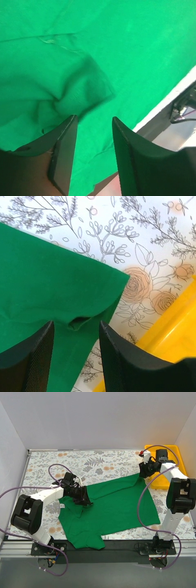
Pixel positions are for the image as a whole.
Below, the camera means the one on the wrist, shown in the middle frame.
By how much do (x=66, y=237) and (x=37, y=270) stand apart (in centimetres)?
4.8

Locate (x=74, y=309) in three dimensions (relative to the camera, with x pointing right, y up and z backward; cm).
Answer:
(-2.6, -1.8, -21.0)

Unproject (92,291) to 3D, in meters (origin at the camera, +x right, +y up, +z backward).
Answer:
(-0.006, 0.002, -0.210)

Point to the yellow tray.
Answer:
(194, 322)

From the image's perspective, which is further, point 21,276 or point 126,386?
point 21,276

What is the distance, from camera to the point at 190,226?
213 millimetres

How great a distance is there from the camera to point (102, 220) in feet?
0.679

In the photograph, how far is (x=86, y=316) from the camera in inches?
8.12

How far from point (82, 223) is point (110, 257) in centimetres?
4.7

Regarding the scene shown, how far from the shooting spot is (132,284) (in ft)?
0.706

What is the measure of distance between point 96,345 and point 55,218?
0.147m

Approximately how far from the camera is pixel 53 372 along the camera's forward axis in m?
0.214

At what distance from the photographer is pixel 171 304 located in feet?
0.718

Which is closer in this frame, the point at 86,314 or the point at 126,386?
the point at 126,386

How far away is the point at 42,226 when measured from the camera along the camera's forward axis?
20.4 centimetres

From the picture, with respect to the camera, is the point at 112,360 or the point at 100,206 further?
the point at 100,206

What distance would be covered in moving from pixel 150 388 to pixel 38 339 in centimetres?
6.7

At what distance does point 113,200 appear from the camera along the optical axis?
0.206m
